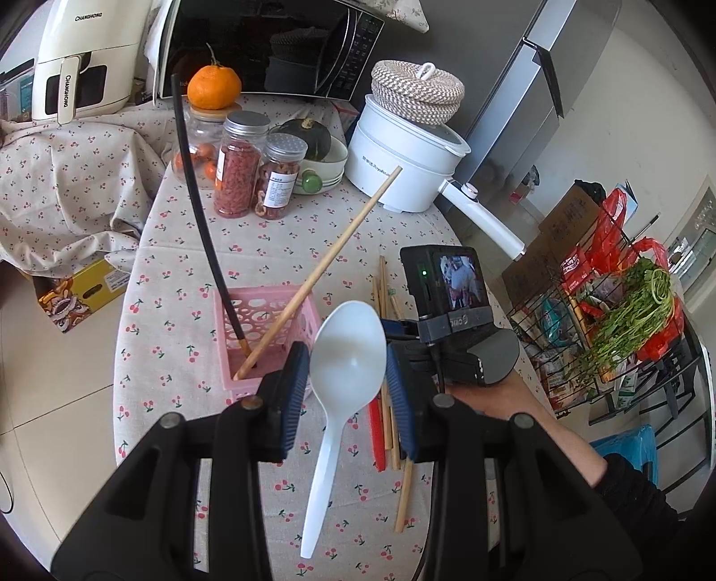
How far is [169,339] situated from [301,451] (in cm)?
17.2

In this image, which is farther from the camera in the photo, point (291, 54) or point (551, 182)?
point (551, 182)

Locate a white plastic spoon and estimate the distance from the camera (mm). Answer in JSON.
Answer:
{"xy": [344, 371], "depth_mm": 129}

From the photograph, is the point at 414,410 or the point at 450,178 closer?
the point at 414,410

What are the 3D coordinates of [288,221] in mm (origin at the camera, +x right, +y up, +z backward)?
(-87, 91, -408)

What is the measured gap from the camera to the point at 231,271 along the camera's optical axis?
0.315 meters

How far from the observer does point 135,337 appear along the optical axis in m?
0.218

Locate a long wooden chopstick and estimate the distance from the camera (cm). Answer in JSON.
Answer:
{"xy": [317, 270], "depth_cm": 20.5}

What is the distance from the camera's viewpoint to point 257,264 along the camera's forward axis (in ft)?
1.106

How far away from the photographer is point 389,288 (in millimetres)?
400

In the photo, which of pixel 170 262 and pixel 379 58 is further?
pixel 379 58

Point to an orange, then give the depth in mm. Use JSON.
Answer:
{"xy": [213, 87], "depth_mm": 276}

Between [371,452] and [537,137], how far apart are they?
3.691 feet

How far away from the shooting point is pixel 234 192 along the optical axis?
33.6cm

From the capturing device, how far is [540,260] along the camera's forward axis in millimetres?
973

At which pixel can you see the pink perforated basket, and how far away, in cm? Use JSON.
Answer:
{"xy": [264, 313], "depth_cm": 22.2}

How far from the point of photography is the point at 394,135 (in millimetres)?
419

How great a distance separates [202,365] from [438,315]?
0.221 m

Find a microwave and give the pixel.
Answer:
[268, 45]

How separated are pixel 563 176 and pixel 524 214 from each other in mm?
617

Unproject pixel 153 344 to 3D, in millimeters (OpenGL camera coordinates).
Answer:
(-196, -65, -225)

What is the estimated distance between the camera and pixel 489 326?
207 millimetres

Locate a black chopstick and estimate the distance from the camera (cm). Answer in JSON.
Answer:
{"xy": [196, 196], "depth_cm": 13.0}
